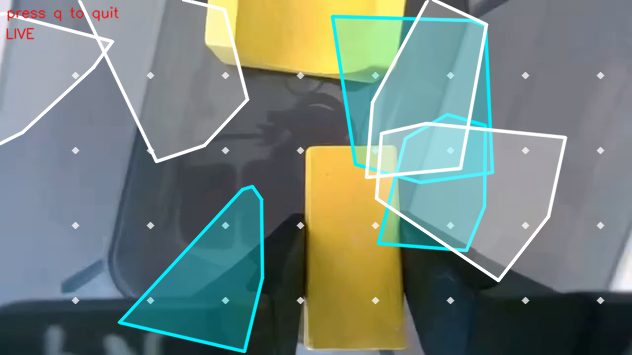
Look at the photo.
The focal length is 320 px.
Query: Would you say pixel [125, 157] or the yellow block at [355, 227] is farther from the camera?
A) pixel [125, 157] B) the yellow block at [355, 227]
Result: A
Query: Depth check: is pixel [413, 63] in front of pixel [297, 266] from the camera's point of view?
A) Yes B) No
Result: B
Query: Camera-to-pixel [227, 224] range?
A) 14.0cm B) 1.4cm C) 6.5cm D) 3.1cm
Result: A
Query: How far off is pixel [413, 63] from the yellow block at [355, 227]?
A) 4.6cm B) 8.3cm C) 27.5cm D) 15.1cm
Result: B
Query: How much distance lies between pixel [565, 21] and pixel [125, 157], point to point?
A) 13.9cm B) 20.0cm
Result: B
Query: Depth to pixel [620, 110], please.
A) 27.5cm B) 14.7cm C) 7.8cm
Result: B
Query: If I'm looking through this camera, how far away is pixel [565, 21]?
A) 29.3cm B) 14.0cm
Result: B
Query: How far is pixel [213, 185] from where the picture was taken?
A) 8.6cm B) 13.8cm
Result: B
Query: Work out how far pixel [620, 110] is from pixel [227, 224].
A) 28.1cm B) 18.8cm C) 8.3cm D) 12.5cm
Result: B
